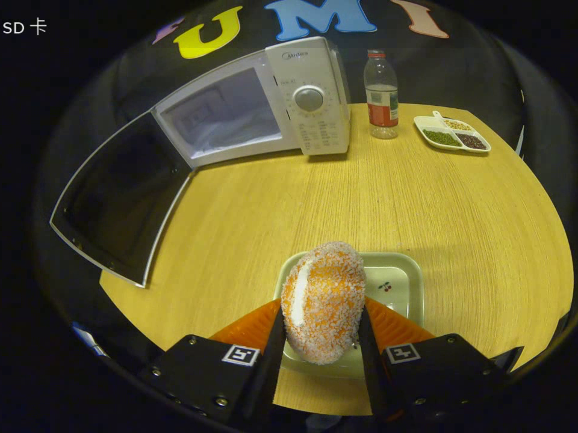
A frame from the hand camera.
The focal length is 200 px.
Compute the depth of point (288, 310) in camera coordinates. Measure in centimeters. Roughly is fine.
11 centimeters.
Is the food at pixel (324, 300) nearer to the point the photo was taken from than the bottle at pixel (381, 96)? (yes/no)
Yes.
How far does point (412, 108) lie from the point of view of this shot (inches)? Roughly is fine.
15 inches.
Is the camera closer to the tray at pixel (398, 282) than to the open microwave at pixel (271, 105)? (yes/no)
Yes.
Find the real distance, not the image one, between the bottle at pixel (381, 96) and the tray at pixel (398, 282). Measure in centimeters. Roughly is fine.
32 centimeters.
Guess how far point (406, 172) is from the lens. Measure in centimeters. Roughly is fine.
24 centimeters.
